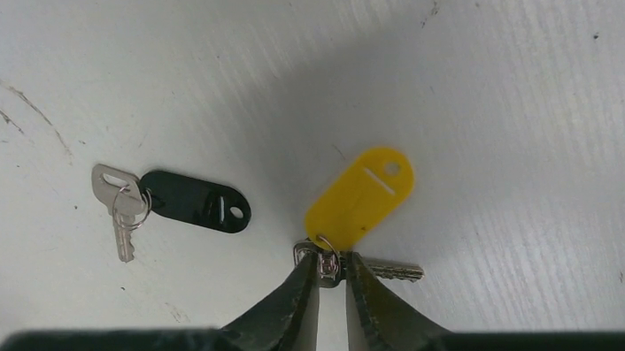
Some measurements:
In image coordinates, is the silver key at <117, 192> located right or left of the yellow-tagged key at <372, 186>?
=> left
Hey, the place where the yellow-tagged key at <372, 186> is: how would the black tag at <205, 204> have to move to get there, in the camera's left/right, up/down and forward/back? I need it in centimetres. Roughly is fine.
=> right 7 centimeters / up 1 centimeter / back 2 centimeters
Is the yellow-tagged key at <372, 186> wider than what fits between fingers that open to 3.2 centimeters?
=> no
